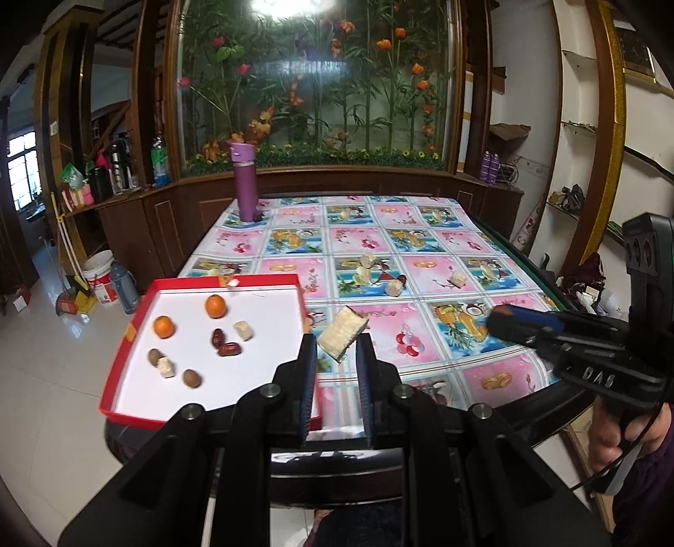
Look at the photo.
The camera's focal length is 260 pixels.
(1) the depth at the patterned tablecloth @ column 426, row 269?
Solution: 50.0cm.
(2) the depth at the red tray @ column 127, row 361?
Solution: 25.3cm.
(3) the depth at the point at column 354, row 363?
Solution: 31.0cm.
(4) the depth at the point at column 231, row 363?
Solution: 28.8cm.
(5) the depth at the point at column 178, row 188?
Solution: 130.6cm.
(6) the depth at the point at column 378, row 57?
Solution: 110.3cm.
